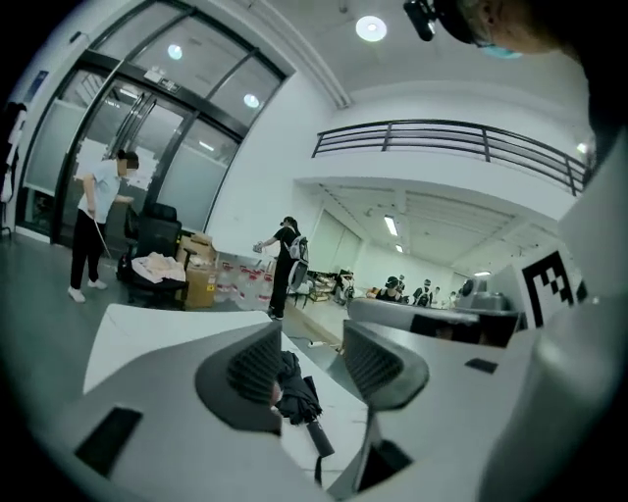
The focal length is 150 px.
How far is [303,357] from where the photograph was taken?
52.2 cm

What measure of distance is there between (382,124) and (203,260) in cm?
354.9

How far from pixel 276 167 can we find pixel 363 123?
1.964 m

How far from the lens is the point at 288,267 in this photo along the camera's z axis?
211.7 centimetres

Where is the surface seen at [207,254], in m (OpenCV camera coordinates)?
(-1.458, 0.054, 1.795)

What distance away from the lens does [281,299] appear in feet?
7.028

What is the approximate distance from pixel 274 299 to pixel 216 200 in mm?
1847

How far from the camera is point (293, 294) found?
143.39 inches

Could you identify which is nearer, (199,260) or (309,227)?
(199,260)

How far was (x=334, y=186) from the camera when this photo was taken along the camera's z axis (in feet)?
10.425

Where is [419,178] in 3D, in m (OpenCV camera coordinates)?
(1.247, -0.844, 1.425)

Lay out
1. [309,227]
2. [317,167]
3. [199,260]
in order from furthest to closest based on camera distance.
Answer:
[309,227] > [317,167] > [199,260]

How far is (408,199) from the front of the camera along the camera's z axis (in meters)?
2.275

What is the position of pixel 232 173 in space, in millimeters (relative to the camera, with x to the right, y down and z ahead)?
(-1278, -1225, 2011)

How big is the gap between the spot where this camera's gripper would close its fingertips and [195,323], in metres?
0.604

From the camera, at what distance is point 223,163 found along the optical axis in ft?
6.734

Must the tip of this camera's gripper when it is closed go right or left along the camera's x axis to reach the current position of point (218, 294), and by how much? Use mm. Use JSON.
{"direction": "left", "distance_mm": 1330}

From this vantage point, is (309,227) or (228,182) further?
(309,227)

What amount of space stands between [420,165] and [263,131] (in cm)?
249.1

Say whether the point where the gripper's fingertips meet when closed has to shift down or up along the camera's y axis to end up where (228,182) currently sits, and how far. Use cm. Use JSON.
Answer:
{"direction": "up", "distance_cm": 111.9}

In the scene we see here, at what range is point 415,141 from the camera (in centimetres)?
164.7

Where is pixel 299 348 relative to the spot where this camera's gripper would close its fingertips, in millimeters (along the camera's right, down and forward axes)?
(-163, 1079, 1413)

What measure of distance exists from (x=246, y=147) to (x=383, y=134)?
2.273 metres

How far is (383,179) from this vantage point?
174.6 cm

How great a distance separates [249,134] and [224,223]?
154.2cm

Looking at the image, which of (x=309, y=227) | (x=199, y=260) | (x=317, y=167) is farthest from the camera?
(x=309, y=227)
